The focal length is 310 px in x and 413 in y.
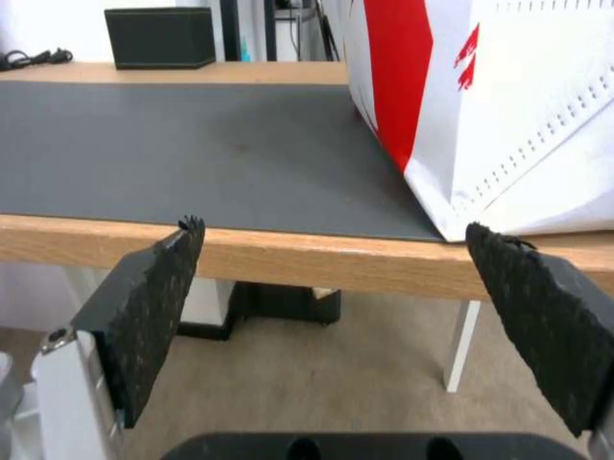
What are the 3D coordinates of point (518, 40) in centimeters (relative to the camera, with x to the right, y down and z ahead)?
(11.5, -7.9, 17.0)

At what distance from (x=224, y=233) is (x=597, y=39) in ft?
0.790

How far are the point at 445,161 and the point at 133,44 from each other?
0.763 meters

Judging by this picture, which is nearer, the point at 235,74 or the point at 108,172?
the point at 108,172

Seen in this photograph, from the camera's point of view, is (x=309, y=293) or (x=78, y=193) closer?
(x=78, y=193)

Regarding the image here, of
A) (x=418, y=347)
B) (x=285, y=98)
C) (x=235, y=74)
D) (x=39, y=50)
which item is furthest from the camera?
(x=418, y=347)

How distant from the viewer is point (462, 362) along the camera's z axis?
1.003 meters

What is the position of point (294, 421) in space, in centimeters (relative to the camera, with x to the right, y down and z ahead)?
(-4.4, 45.0, 97.5)

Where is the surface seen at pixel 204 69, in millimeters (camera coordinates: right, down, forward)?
(-242, -281, 720)

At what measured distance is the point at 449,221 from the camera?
0.207 m

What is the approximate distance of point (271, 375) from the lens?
1092 mm

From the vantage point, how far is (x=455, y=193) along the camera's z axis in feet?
0.657

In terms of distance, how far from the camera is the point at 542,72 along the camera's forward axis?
0.575 feet

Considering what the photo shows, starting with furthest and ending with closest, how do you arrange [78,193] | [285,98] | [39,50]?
[39,50] > [285,98] > [78,193]

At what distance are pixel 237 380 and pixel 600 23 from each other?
3.627ft

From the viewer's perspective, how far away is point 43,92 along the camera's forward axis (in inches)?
21.66

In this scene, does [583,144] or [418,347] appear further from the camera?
[418,347]

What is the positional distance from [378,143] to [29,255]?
12.91 inches

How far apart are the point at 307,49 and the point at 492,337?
1.702 meters

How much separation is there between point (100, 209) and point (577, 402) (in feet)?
0.978

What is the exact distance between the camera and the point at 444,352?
1.174 m

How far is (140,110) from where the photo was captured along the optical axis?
0.456m

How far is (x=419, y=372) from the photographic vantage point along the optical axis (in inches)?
43.54
